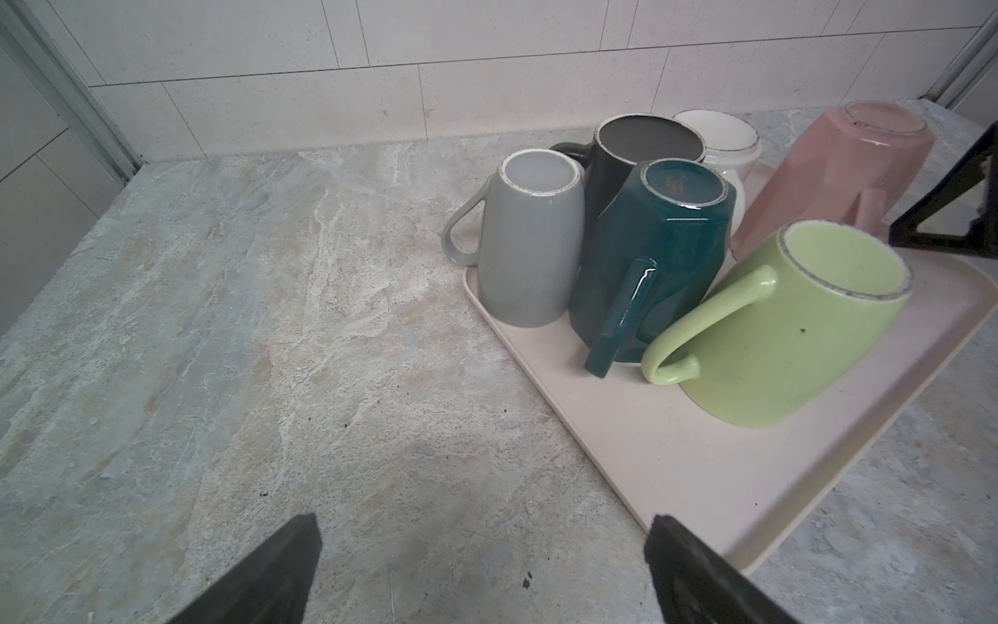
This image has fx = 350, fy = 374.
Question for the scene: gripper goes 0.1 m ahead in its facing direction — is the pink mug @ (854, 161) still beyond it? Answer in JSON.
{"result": true}
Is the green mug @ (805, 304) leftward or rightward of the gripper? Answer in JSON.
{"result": "right"}
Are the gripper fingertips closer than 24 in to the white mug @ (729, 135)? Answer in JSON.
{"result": true}
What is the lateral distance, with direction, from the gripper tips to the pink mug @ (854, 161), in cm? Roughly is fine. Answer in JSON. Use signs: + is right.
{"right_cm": 24}
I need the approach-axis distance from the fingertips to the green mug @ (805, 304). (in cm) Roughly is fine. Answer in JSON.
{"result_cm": 9}
